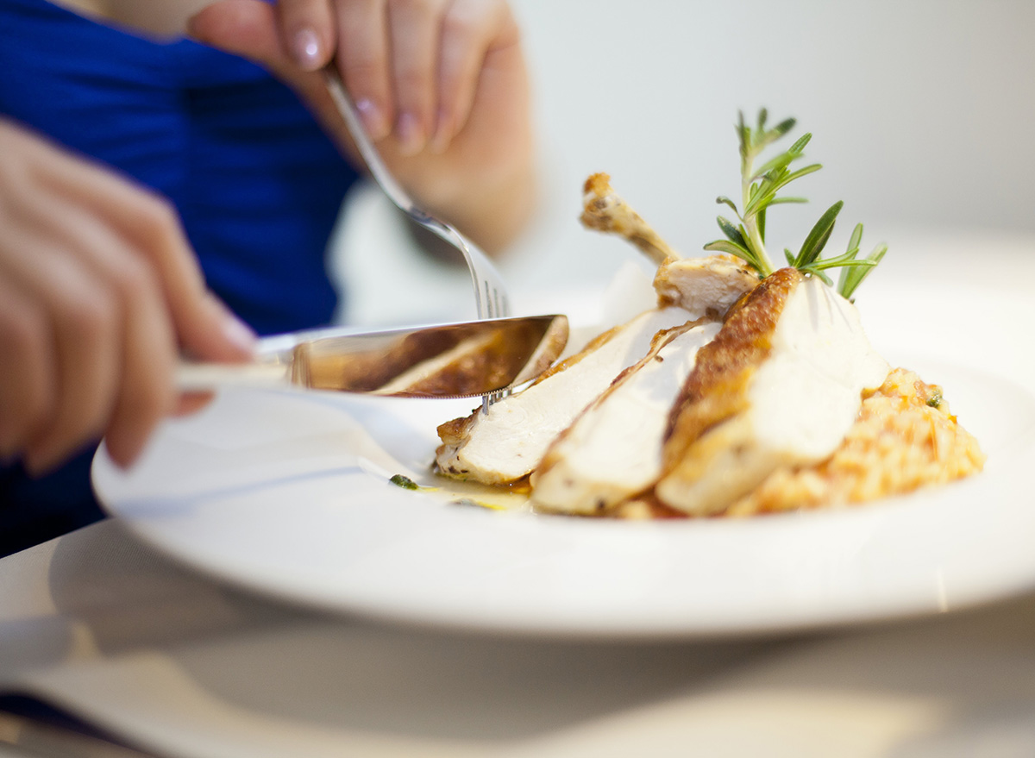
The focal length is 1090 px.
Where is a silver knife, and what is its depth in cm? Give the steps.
Location: (398, 359)
Edges: (177, 374), (562, 349)
Size in the image = √((562 − 177)² + (374 − 349)²) = 386 px
Actual size ≈ 10.6 cm
Distance from the camera = focal length × actual size ÷ size in the image = 1090 × 10.6 ÷ 386 = 29.9 cm
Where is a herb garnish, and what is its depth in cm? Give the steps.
Location: (767, 197)
Edges: (738, 118), (848, 297)
Size in the image = √((848 − 738)² + (297 − 118)²) = 210 px
Actual size ≈ 6.5 cm
Distance from the camera = focal length × actual size ÷ size in the image = 1090 × 6.5 ÷ 210 = 33.7 cm
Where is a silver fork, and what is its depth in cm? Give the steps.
Location: (404, 203)
Edges: (324, 71), (508, 315)
Size in the image = √((508 − 324)² + (315 − 71)²) = 306 px
Actual size ≈ 10.6 cm
Distance from the camera = focal length × actual size ÷ size in the image = 1090 × 10.6 ÷ 306 = 37.8 cm
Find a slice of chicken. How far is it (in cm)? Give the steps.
Location: (543, 405)
Edges: (444, 473), (680, 308)
Size in the image = √((680 − 444)² + (473 − 308)²) = 288 px
Actual size ≈ 9.3 cm
Distance from the camera = focal length × actual size ÷ size in the image = 1090 × 9.3 ÷ 288 = 35.2 cm
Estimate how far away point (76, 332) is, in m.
0.207
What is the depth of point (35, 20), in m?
0.389
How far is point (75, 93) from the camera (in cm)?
40.9
